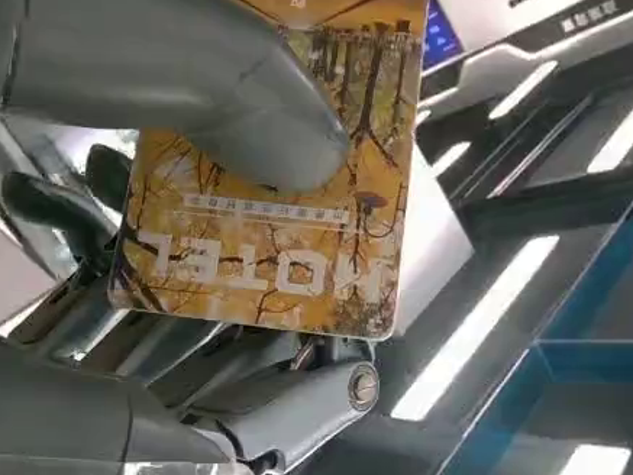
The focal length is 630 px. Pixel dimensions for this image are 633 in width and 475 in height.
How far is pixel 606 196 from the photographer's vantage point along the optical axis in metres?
3.905

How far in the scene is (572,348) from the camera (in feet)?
8.284

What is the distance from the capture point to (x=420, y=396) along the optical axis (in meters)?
3.012

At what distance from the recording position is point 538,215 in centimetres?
418.0

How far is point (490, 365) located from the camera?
303.6 cm

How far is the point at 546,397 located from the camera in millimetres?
2636
